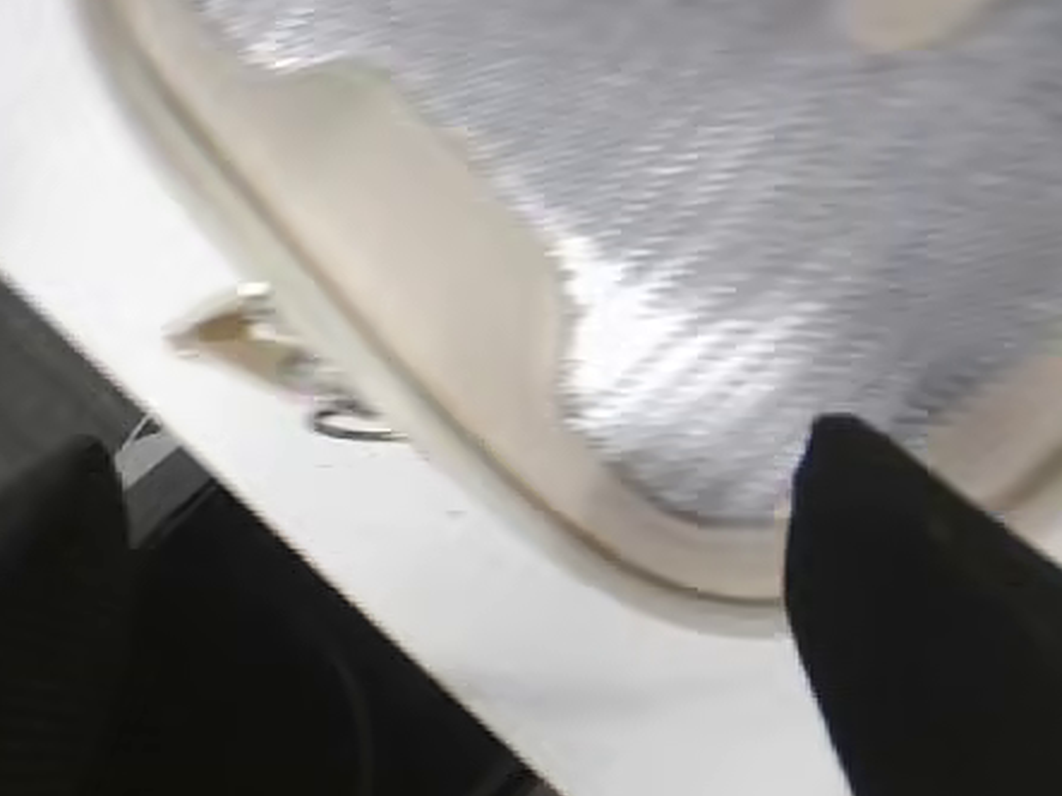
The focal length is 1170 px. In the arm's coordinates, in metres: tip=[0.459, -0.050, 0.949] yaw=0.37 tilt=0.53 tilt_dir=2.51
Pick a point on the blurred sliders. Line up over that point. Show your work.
Blurred sliders: pixel (264, 356)
Spot straight below the gripper: (655, 388)
Offset right in the image ≈ -0.103 m
Offset up in the image ≈ 0.007 m
Image right, in the arm's axes = (cos(yaw), sin(yaw)) = (cos(0.37), sin(0.37)) = (0.932, 0.362)
Image up, in the arm's axes = (-sin(yaw), cos(yaw)) = (-0.362, 0.932)
Move = offset right · image right + offset up · image up = -0.103 · (0.932, 0.362) + 0.007 · (-0.362, 0.932) = (-0.099, -0.031) m
Goal = tip + move = (0.459, -0.050) + (-0.099, -0.031) = (0.360, -0.081) m
Distance to move = √((-0.099)² + (-0.031)²) = 0.104 m
Lined up before moving (within 0.02 m)? 0.104 ≥ 0.02, so no
